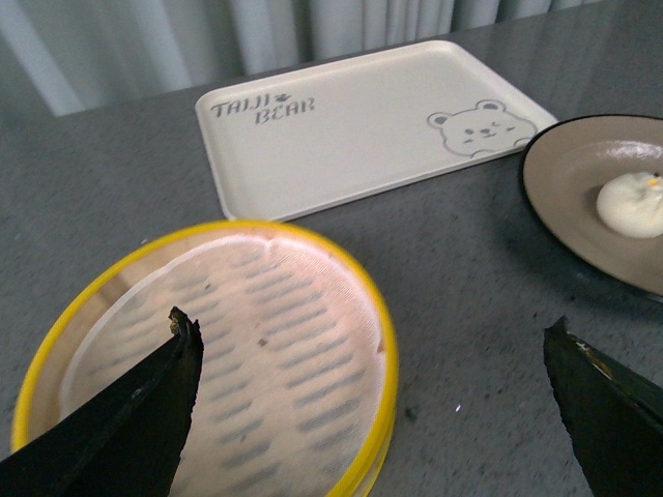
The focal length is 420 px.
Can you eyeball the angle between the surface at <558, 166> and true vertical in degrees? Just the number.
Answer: 54
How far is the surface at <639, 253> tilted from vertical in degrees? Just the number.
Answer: 87
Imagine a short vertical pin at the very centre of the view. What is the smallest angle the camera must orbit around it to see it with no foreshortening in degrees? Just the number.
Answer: 48
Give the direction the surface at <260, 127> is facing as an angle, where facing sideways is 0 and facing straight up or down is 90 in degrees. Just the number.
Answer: 87
